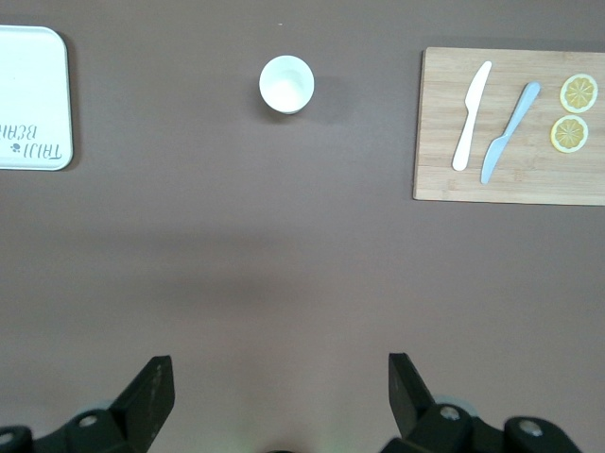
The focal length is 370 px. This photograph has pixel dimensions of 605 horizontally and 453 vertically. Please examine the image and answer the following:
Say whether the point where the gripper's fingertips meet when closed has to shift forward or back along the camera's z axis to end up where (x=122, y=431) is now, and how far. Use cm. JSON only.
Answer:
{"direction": "back", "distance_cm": 5.4}

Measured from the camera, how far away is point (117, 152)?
59.9 centimetres

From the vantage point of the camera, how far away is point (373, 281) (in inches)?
24.78

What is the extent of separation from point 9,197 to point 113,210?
0.176 m

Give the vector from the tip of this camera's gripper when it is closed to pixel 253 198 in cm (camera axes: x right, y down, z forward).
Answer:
(-7.4, -10.9, 44.6)

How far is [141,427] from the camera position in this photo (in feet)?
0.394

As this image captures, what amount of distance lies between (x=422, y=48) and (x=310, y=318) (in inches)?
18.97

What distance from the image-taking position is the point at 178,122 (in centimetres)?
59.3

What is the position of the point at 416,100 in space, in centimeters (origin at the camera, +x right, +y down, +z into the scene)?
(18.0, -20.6, 58.8)

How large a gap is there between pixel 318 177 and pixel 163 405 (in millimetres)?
496

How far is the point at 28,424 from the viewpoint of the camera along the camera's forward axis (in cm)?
66.6

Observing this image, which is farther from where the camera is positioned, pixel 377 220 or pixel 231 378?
pixel 231 378

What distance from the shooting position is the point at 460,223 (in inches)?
24.23

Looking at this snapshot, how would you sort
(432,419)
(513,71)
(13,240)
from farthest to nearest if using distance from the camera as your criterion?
(13,240), (513,71), (432,419)

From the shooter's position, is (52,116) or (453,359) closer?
(52,116)

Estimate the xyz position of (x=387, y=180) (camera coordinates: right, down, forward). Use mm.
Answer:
(136, -78, 606)

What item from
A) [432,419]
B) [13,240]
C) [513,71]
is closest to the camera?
[432,419]

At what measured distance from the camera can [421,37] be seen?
22.64 inches

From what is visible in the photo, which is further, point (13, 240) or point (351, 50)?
point (13, 240)

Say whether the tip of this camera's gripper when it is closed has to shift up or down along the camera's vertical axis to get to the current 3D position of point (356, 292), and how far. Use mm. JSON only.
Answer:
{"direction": "down", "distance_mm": 51}

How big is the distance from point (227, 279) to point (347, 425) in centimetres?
34.8

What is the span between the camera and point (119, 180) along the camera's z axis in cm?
60.5

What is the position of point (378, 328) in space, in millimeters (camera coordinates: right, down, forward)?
(129, 177, 642)

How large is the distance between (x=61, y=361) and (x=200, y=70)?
566 millimetres

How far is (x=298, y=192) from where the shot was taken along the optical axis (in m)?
0.609

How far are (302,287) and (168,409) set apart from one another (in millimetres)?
491

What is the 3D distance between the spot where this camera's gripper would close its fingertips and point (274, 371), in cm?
52.9
